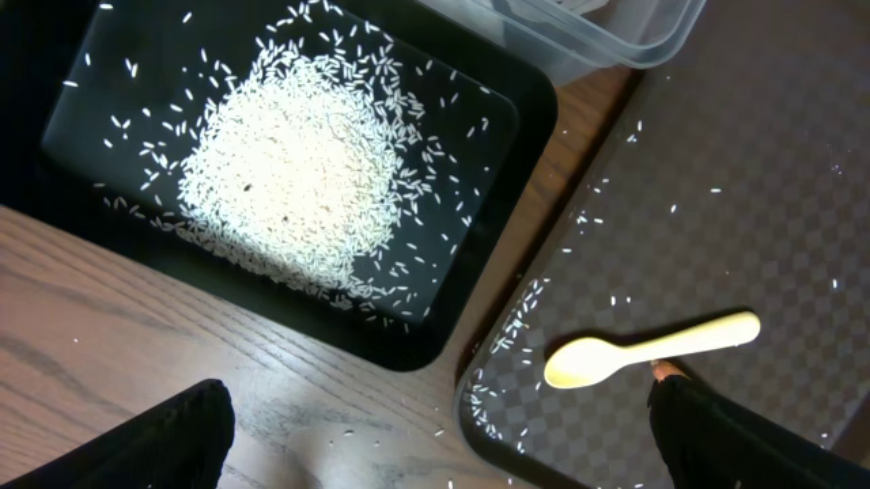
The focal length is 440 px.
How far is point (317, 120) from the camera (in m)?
0.27
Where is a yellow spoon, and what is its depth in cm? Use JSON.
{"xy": [587, 360], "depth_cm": 29.9}
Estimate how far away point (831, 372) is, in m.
0.32
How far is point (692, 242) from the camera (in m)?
0.30
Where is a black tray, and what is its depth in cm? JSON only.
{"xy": [46, 189], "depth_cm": 24.8}
